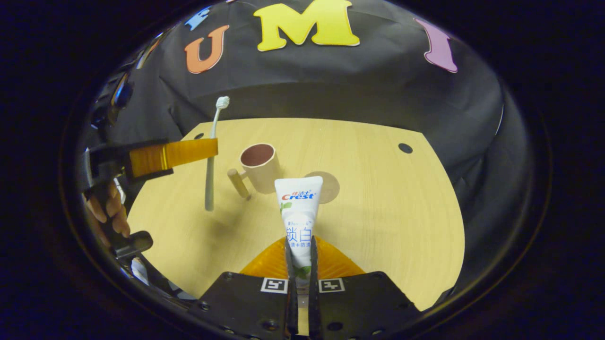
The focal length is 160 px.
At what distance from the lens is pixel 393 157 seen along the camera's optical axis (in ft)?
1.21

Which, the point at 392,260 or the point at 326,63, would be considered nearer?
the point at 392,260

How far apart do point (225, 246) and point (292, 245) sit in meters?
0.22

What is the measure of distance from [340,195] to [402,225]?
0.16m

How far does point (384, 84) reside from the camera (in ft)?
1.03

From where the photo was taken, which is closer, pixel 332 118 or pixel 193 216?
pixel 193 216

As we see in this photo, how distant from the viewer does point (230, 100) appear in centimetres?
46.8

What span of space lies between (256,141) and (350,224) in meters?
0.37

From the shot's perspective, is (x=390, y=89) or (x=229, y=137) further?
(x=229, y=137)

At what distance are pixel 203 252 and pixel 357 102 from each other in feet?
2.00

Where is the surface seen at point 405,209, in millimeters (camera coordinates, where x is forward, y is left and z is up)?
(277, -229, -90)

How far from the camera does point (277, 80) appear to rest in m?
0.38

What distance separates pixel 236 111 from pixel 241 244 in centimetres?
53.3

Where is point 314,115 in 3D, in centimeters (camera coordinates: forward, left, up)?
(47.4, -3.4, 22.6)

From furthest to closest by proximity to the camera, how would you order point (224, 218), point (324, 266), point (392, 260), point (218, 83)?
1. point (218, 83)
2. point (224, 218)
3. point (392, 260)
4. point (324, 266)

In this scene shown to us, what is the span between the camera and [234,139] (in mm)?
460

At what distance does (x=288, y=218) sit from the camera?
0.13 meters

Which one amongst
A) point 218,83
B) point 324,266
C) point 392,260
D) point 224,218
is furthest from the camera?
point 218,83

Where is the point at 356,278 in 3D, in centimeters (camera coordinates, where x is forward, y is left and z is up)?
(6.3, -3.0, -6.7)

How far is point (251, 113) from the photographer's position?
1.669 feet

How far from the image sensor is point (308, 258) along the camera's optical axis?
11.2 cm

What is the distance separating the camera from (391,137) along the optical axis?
0.41 m

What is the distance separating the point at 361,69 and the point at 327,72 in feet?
0.33
